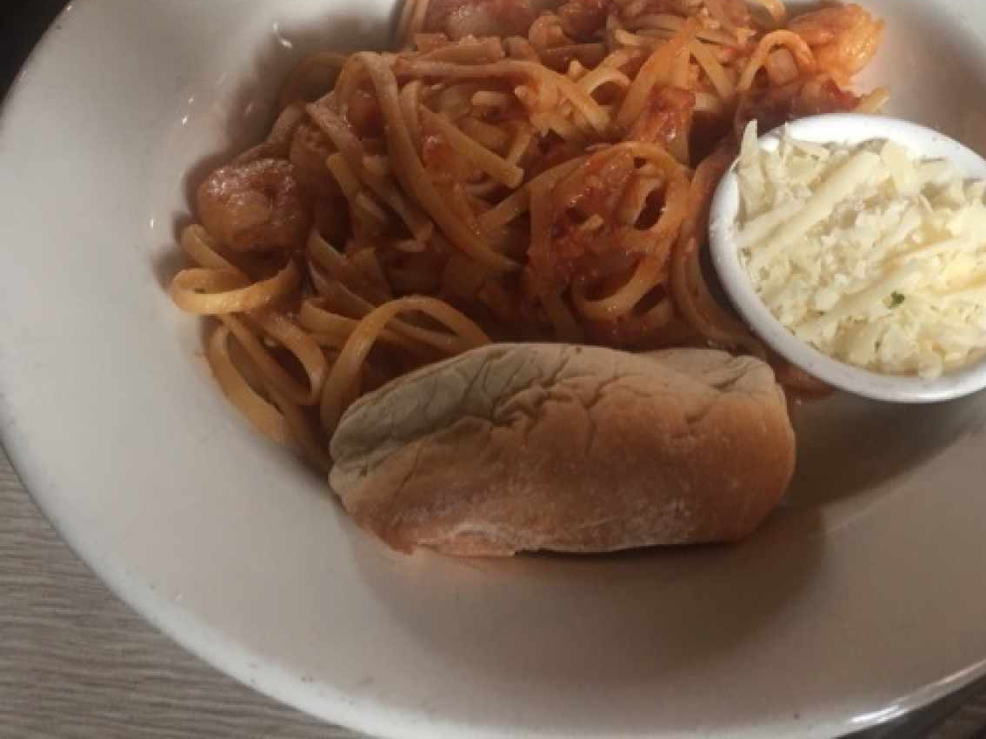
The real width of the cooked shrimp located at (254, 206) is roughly 2.8 cm.
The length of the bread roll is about 9.4 cm.
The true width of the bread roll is 4.3 cm.
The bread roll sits 32.3 cm from the camera.
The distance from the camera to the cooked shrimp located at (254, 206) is 38.4 cm.
